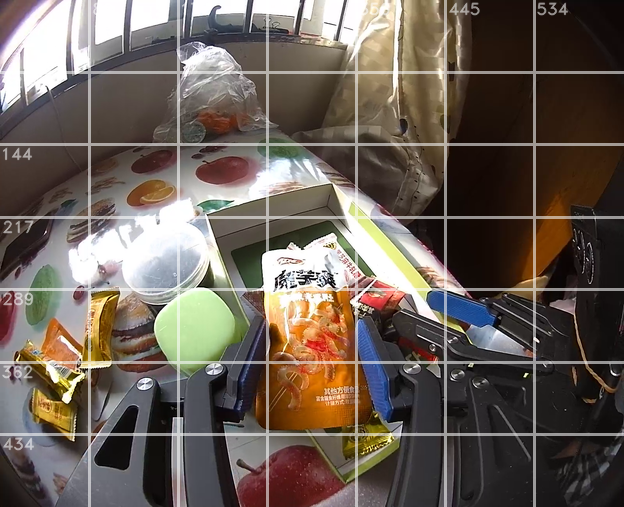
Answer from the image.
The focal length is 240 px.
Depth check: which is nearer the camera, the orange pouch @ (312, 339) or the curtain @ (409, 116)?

Pretty sure it's the orange pouch.

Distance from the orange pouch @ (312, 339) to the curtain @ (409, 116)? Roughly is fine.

I get 571 mm.

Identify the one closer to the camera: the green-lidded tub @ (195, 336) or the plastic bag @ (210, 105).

Closer: the green-lidded tub

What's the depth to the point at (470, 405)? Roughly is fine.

The point at (470, 405) sits about 56 mm away.

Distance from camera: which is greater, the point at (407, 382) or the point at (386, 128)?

The more distant is the point at (386, 128).

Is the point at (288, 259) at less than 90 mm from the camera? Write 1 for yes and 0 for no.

0

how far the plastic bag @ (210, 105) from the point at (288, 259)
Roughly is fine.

roughly 363 mm

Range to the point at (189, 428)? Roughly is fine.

It's about 48 mm away.

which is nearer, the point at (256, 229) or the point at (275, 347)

It looks like the point at (275, 347) is nearer.

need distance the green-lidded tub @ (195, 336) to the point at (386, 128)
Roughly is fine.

My estimate is 645 mm.

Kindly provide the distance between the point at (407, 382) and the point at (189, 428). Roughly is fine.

71 mm

